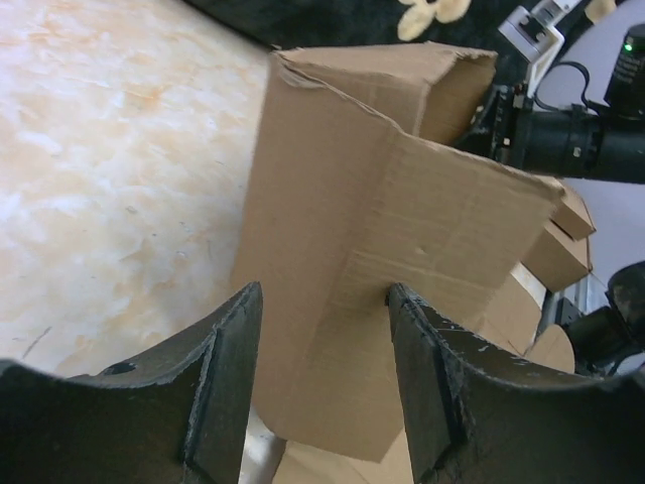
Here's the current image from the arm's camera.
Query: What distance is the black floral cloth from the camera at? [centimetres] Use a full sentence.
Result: The distance from the camera to the black floral cloth comes out to 50.2cm.
